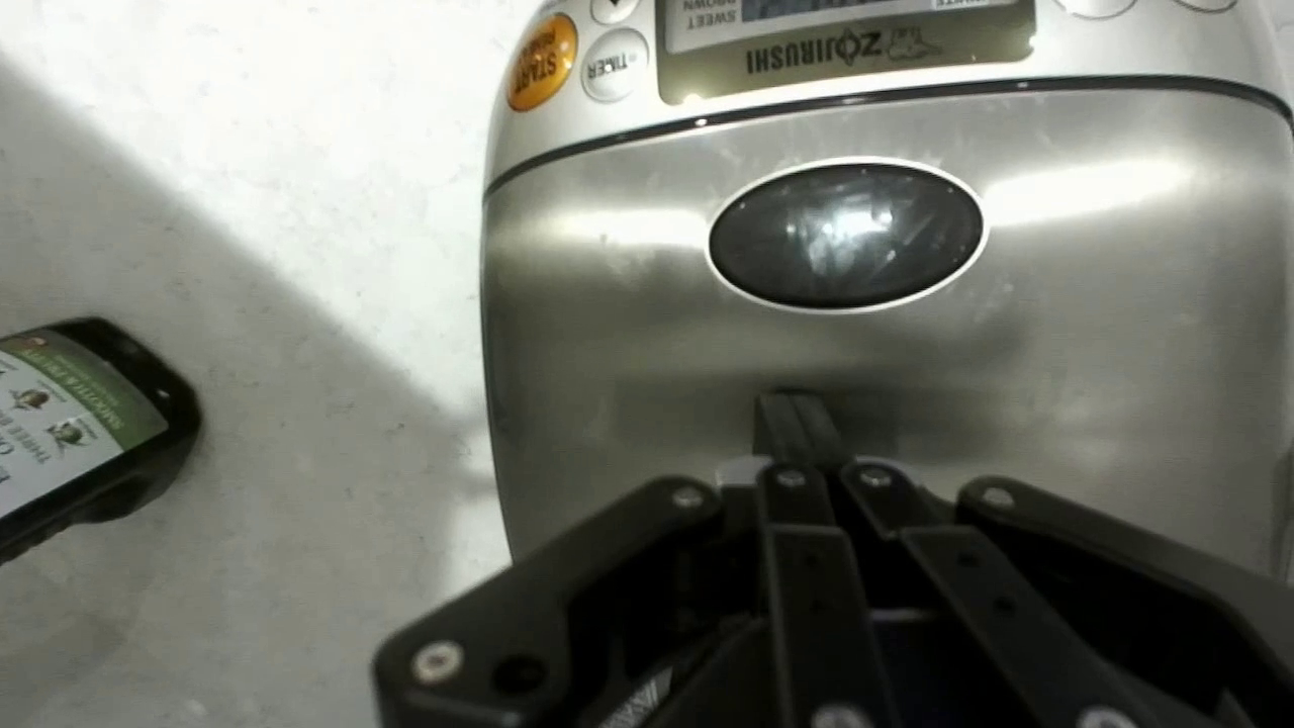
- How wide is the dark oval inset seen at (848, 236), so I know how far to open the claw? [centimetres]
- 3.2 cm
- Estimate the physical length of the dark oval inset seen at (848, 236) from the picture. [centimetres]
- 6.0 cm
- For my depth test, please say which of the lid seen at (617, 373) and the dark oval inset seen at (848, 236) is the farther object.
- The lid
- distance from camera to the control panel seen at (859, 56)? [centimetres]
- 16.6 cm
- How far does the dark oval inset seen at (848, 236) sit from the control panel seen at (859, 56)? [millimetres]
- 41 mm
